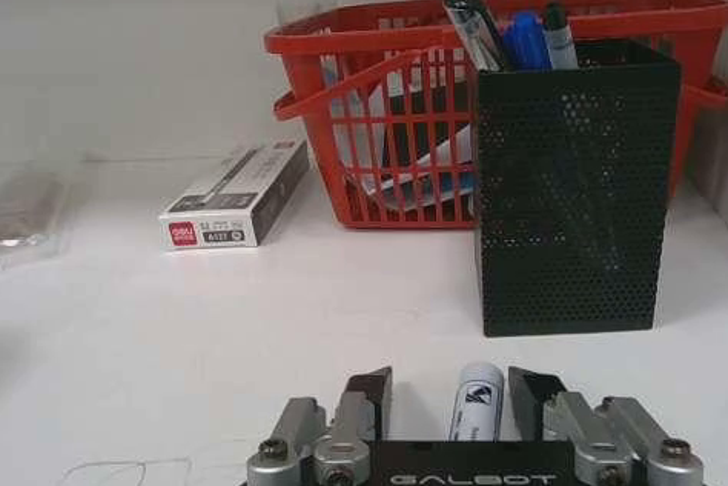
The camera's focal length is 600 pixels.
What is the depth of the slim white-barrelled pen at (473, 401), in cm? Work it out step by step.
Physical size ≈ 1.6 cm
Opposite edges: (455, 400), (502, 405)
Size in the image = √((502 − 455)² + (405 − 400)²) = 47 px
Depth = focal length × physical size / size in the image = 600 × 1.6 / 47 = 20.4 cm
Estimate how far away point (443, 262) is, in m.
0.320
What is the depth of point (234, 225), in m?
0.350
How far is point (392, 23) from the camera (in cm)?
44.9
